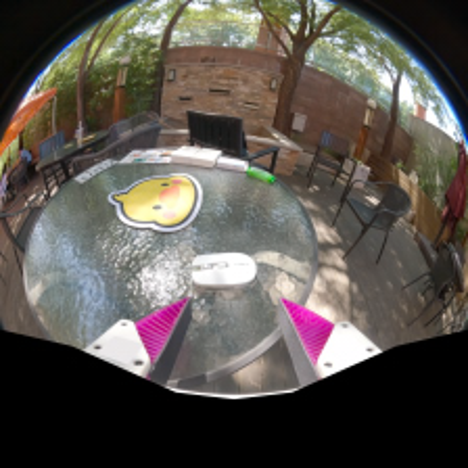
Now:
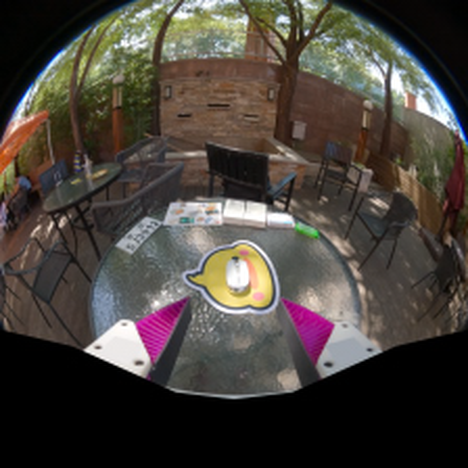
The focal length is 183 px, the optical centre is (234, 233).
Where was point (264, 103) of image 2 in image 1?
[265, 92]
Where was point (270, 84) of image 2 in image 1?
[273, 74]
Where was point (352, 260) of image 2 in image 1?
[336, 248]
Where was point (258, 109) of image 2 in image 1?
[258, 97]
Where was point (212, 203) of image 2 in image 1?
[169, 150]
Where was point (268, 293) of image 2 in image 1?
[182, 214]
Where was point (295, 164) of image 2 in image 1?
[288, 149]
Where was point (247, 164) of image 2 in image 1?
[222, 127]
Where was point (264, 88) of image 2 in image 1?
[266, 78]
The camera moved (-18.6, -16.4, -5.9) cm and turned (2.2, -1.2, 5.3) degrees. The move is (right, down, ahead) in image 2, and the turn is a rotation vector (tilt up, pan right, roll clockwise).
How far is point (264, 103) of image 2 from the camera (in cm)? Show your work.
Same point in image 1: (265, 92)
Lens distortion: too large to triangulate
Estimated depth ≈ 324.3 cm
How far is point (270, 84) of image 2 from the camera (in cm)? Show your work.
Same point in image 1: (273, 74)
Lens distortion: too large to triangulate
Estimated depth ≈ 292.6 cm
